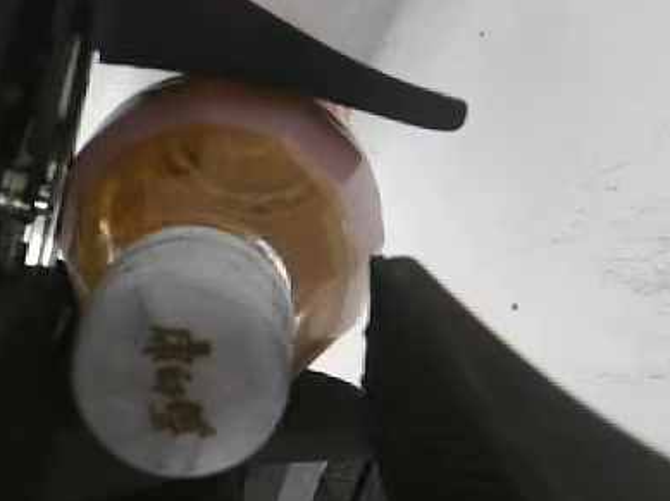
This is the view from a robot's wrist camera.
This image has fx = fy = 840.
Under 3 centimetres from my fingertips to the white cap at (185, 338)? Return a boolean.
True
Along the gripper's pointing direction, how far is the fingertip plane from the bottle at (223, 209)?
Estimated 0.9 inches.
